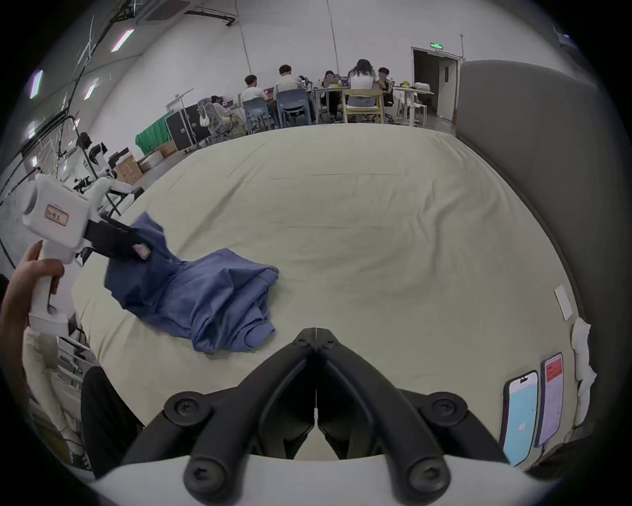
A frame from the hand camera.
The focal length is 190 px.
Measure how far pixel (x=334, y=239) and pixel (x=392, y=262) are from each other. In metres, please. No need to be exact. Tell me briefly. Around 0.11 m.
Is the gap between the camera and pixel (x=386, y=316) smaller than 0.16 m? Return a boolean. false
In this photo, does pixel (x=291, y=286) lie less than 0.5 m from the point the shot was taken from? Return a boolean. true
Depth of pixel (x=392, y=262) from the viewer? In metres, please. No need to be exact. Tell me briefly. Around 0.29 m.
